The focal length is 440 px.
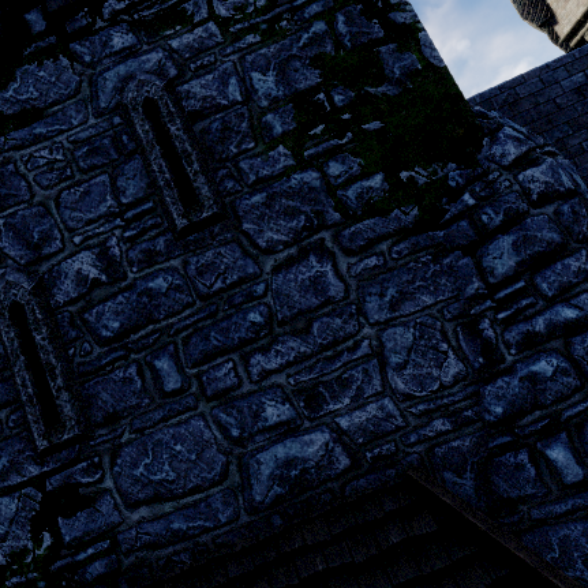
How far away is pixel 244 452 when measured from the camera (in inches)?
181

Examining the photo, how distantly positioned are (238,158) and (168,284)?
66.1 inches

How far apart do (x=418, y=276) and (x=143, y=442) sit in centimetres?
348

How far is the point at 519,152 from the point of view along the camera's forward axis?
198 inches

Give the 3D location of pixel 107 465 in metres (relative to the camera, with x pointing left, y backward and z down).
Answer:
(2.05, -4.62, 1.88)

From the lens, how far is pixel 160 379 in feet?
15.5

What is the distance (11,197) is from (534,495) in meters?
6.54

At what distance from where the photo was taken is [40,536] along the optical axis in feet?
14.8

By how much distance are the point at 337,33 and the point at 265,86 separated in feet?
3.53

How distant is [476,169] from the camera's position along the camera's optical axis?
497 centimetres

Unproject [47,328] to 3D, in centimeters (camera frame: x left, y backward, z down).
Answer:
(282, -477, 39)

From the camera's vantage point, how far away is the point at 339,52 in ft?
17.2

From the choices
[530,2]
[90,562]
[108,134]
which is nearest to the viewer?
[90,562]

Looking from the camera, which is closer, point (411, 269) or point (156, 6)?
point (411, 269)

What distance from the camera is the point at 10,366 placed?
4.75m

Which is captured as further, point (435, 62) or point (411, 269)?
point (435, 62)

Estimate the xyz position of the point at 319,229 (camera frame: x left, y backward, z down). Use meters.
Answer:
(-0.27, -4.94, -0.72)

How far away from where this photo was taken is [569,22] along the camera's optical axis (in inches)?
600

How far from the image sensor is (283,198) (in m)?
5.00

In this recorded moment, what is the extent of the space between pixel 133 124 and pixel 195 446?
3818 millimetres

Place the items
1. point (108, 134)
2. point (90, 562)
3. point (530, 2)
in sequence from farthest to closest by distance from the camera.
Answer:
point (530, 2) > point (108, 134) > point (90, 562)

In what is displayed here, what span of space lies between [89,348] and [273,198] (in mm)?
2716

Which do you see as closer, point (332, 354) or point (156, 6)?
point (332, 354)
